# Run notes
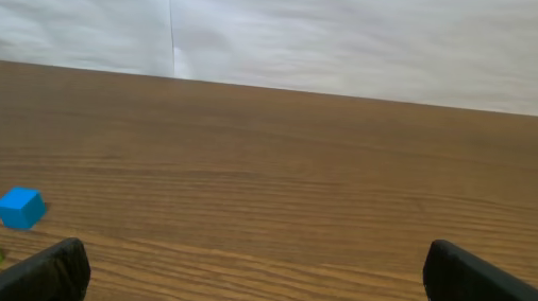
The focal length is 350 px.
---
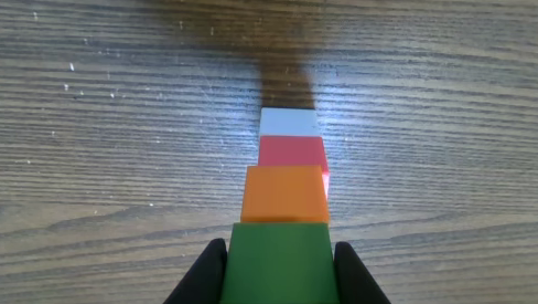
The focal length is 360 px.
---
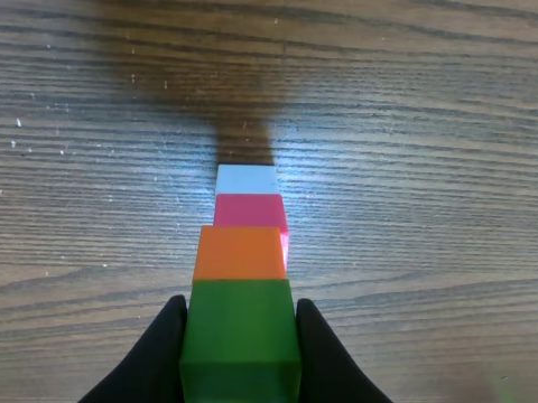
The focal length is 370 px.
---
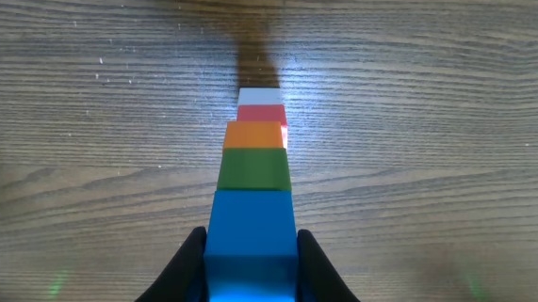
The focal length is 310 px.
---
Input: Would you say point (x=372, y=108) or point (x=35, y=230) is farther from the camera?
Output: Point (x=35, y=230)
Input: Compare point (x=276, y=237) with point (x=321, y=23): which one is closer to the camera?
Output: Point (x=276, y=237)
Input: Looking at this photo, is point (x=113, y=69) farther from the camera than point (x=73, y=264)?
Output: Nope
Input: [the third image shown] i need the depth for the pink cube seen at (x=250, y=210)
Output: 134 millimeters
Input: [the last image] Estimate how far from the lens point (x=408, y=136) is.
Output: 214 millimeters
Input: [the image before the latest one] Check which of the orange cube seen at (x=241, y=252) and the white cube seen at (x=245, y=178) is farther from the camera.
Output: The white cube
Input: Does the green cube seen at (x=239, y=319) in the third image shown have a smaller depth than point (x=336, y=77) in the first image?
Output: Yep
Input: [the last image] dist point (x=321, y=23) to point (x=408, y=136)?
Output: 99 millimeters
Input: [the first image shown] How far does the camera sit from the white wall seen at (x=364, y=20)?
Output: 557 millimeters
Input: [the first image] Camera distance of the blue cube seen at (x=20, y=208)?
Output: 304 millimeters
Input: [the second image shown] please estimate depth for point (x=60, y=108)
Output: 172 millimeters
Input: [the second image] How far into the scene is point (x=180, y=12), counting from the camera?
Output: 149 millimeters
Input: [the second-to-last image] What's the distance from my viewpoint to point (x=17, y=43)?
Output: 133 millimeters
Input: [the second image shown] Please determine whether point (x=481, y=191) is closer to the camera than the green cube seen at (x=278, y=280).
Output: Nope
